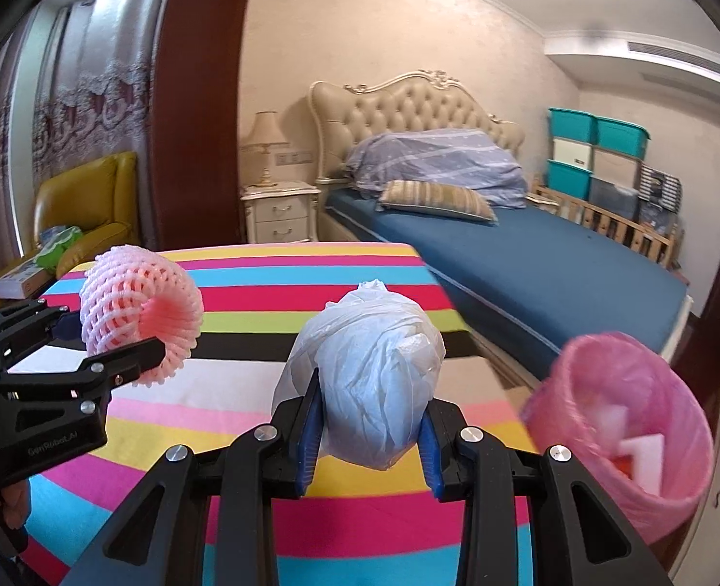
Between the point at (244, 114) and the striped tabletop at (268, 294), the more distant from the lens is the point at (244, 114).
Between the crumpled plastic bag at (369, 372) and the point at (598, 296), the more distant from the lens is the point at (598, 296).
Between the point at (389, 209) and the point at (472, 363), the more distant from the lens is the point at (389, 209).
